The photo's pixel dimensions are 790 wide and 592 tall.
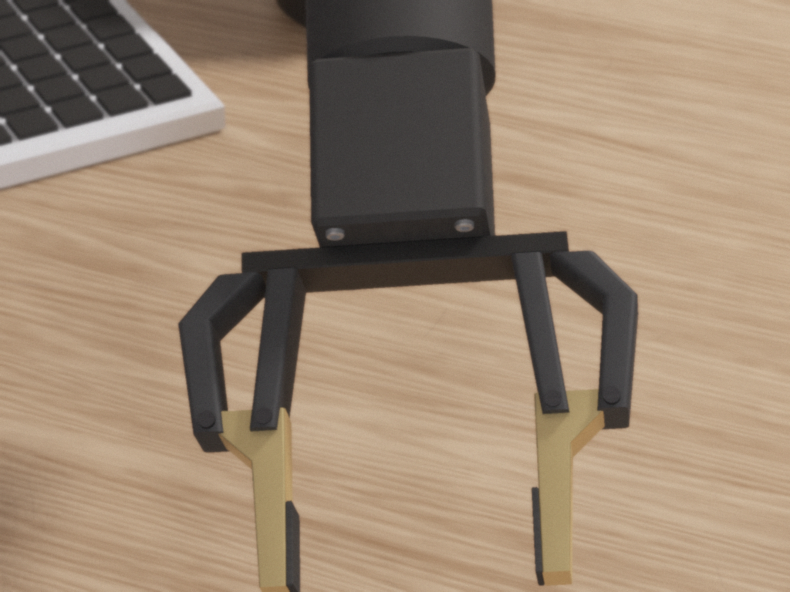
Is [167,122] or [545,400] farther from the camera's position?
[167,122]

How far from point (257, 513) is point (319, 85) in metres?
0.115

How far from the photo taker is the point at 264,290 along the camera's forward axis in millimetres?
641

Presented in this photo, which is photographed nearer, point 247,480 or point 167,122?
point 247,480

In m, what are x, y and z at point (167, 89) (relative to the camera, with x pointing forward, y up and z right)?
(0.946, 0.082, -0.090)

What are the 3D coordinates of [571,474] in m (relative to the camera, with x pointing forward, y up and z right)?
(0.605, -0.045, 0.045)

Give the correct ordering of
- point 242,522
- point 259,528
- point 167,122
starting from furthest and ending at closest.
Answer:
point 167,122 → point 242,522 → point 259,528

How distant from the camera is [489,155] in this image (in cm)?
65.4

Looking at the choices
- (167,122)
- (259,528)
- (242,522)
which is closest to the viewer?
(259,528)

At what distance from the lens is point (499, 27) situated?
1.024 meters

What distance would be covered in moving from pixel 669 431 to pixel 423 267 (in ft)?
0.626

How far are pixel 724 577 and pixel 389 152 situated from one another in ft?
0.644

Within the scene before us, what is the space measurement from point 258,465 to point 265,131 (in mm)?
358

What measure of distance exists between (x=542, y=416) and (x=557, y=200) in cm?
31.0

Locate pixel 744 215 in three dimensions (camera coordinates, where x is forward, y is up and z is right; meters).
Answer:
(0.903, 0.031, 0.132)

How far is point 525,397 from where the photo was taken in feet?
2.655

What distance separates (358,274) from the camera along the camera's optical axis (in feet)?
2.081

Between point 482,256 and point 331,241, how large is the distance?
0.040 m

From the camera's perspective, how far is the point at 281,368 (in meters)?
0.619

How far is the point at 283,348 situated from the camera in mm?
621

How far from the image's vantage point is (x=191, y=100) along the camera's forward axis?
94.5 centimetres

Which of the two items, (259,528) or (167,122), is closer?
(259,528)

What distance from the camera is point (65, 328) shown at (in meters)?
0.842
